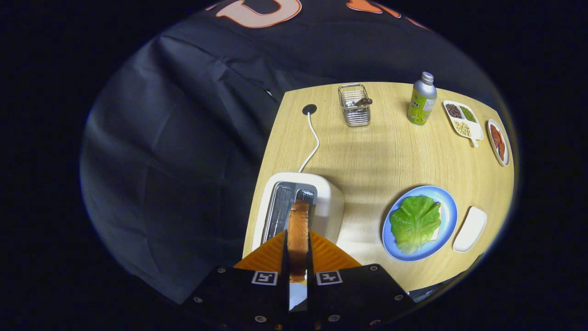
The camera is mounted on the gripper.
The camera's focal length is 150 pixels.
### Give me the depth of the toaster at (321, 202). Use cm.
It's about 22 cm away.

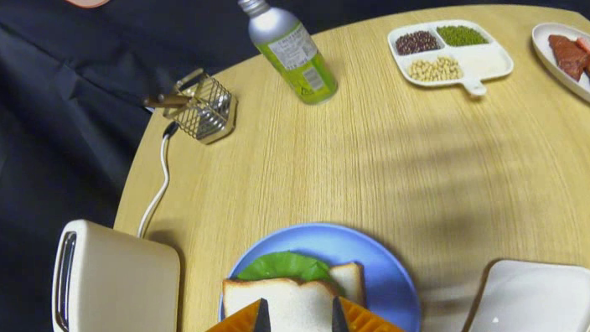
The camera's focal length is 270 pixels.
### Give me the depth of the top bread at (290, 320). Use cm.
It's about 20 cm away.

